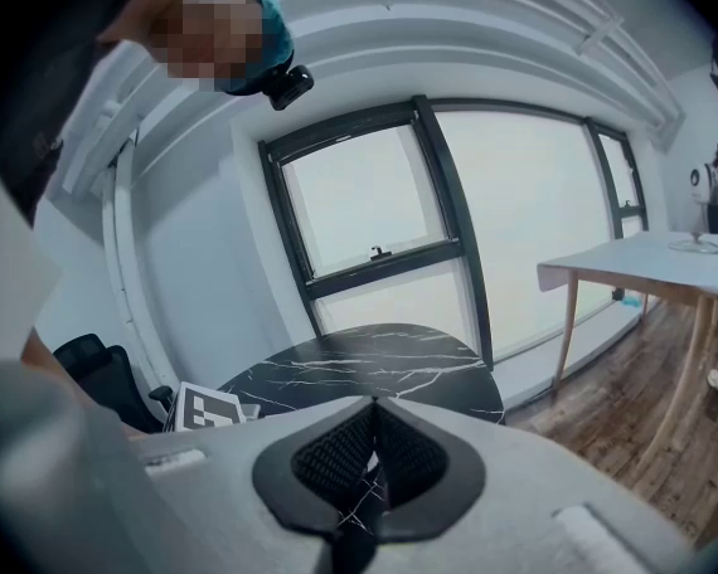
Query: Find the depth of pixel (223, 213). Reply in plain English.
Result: Pixel (223, 213) is at a depth of 695 mm.
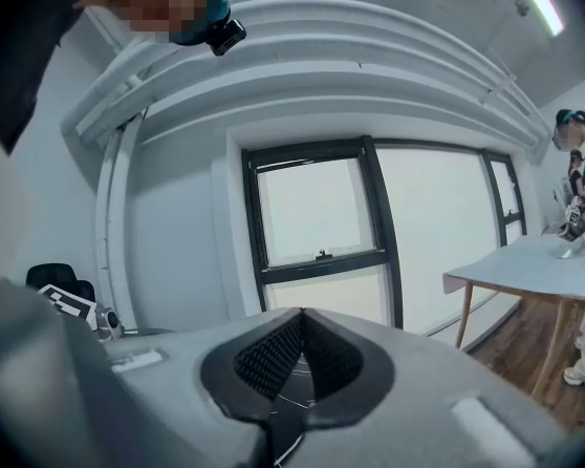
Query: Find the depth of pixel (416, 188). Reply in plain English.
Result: Pixel (416, 188) is at a depth of 1038 mm.
